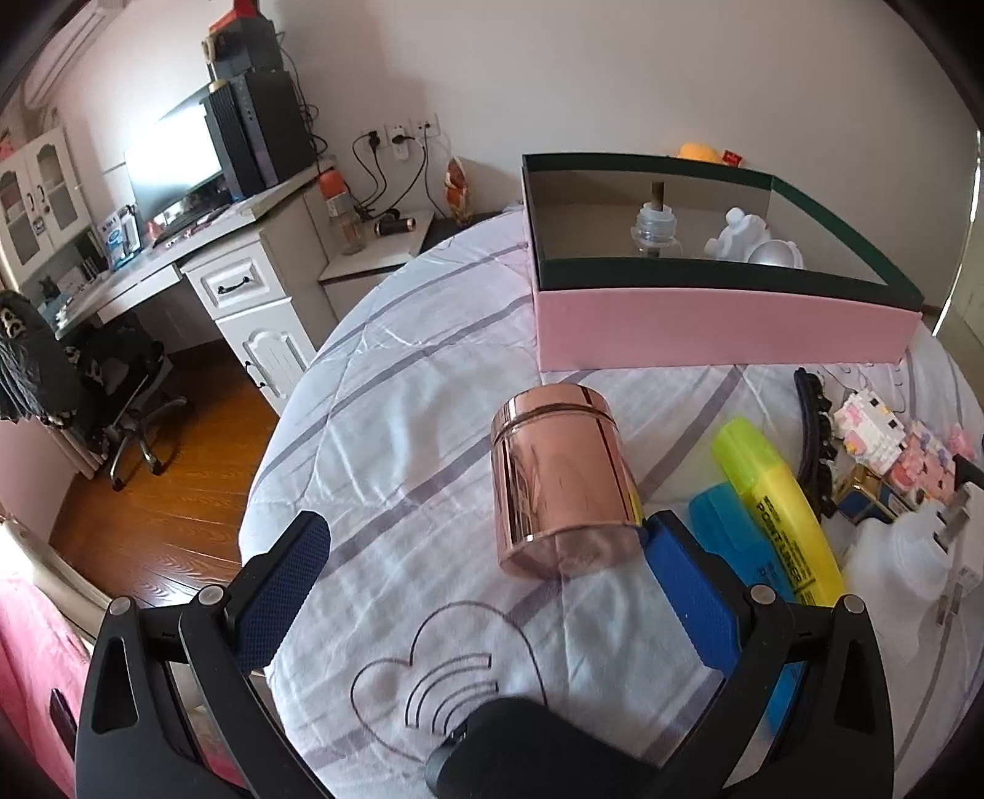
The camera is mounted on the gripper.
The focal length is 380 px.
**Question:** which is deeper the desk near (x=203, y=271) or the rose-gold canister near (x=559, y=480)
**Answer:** desk

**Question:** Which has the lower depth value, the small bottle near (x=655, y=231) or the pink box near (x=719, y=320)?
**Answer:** pink box

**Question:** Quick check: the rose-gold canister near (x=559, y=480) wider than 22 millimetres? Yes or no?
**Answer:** Yes.

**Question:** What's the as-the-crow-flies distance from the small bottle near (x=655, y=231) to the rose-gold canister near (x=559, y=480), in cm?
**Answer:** 15.3

